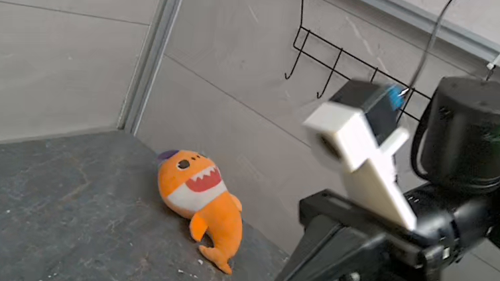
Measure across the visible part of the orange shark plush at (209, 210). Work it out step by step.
Actual span: about 20.6 cm
Edges: (168, 152), (237, 250)
Span in the image = sqrt((237 - 168)^2 + (250 - 152)^2) = 120 px
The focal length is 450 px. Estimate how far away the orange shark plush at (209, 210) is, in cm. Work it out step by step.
Distance = focal length * actual span / span in the image = 450 * 20.6 / 120 = 77.2 cm
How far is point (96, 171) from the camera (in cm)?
81.6
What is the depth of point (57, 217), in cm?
66.9
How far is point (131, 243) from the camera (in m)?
0.690
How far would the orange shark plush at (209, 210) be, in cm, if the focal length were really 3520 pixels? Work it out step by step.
Distance = focal length * actual span / span in the image = 3520 * 20.6 / 120 = 604.3 cm
